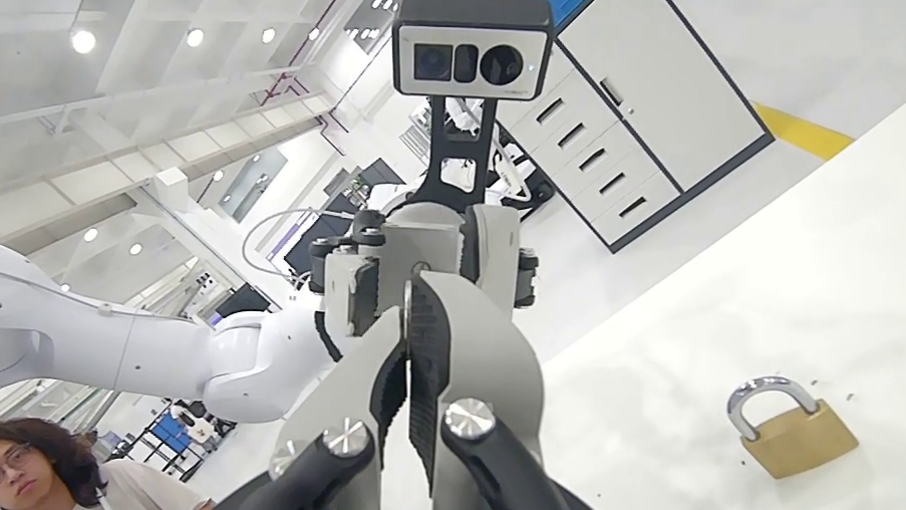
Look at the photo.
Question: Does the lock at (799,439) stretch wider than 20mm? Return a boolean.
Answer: true

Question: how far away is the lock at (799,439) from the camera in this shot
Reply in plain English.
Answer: The camera sees the lock at (799,439) at a depth of 0.233m.

